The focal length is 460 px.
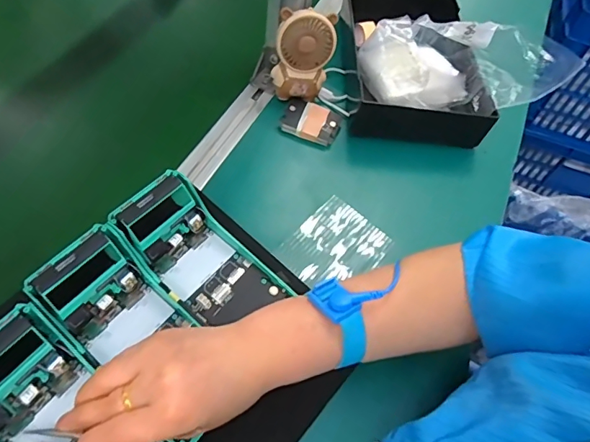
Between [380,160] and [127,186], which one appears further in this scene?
[127,186]

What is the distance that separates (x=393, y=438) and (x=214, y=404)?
0.124m

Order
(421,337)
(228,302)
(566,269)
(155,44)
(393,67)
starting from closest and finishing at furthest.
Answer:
(566,269) < (421,337) < (228,302) < (393,67) < (155,44)

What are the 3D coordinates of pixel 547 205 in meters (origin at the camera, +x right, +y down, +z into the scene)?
(0.380, -0.026, 0.713)

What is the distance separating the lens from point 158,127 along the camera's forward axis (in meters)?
0.724

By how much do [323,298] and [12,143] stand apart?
56.7cm

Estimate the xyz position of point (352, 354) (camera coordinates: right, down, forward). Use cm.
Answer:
(4.2, 9.7, 35.2)

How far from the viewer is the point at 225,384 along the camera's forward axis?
1.014 ft

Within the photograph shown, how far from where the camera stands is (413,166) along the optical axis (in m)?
0.564

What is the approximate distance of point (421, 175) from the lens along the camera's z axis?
0.569 meters

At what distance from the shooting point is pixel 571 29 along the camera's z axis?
0.884 meters

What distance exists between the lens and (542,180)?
1182 millimetres

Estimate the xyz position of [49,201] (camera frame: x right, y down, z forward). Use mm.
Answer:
(-378, -30, 684)

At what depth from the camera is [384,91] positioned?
0.532 meters

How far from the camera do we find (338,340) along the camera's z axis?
1.121ft

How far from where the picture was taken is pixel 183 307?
0.380 m

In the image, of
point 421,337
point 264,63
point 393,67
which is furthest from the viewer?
point 264,63

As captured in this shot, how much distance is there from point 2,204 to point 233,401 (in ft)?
1.761

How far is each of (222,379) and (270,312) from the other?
61 mm

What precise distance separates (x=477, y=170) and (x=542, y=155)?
681 millimetres

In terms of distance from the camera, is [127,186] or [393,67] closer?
[393,67]

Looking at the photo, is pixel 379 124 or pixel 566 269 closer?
pixel 566 269

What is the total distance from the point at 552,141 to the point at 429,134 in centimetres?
68.7
